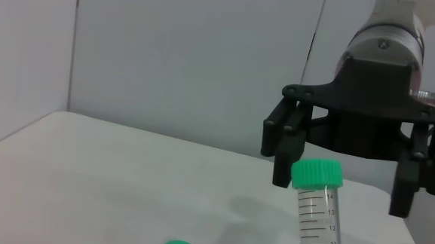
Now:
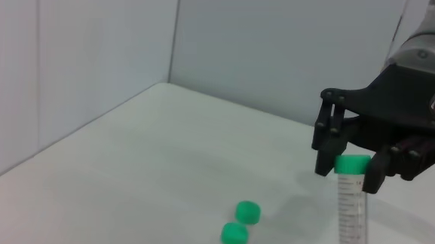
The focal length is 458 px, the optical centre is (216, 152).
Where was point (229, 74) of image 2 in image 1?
[138, 100]
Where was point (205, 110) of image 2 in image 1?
[113, 140]
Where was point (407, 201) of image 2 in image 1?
[342, 224]
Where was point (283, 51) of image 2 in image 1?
[196, 72]
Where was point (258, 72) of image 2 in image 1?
[171, 96]
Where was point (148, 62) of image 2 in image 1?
[40, 88]
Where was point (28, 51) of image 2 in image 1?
out of view
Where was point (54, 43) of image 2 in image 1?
out of view
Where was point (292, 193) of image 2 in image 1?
[223, 226]
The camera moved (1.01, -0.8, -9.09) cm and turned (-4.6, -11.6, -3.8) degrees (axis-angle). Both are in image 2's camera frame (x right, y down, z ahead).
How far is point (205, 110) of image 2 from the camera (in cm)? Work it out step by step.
In image 1: (113, 140)
Lens distortion: small
Without the rotation = (113, 140) rotated by (4.6, 11.6, 3.8) degrees = (209, 100)
Shift in y = 100 − 110 = -10 px
Pixels from centre = 100 − 152 = -52 px
Depth = (focal length × move down − pixels from centre × move ahead) ÷ shift = (458 × (-0.8) − (-52) × (-9.09)) ÷ (-10) = (-366.4 − 472.68) ÷ (-10) = -839.08 ÷ (-10) = 83.9 cm
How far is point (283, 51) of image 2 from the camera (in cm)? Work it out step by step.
In image 1: (196, 72)
Lens distortion: small
Without the rotation = (196, 72) rotated by (4.6, 11.6, 3.8) degrees = (297, 34)
Shift in y = 34 − 51 = -17 px
Pixels from centre = 34 − 152 = -118 px
Depth = (focal length × move down − pixels from centre × move ahead) ÷ shift = (458 × (-0.8) − (-118) × (-9.09)) ÷ (-17) = (-366.4 − 1072.62) ÷ (-17) = -1439.02 ÷ (-17) = 84.6 cm
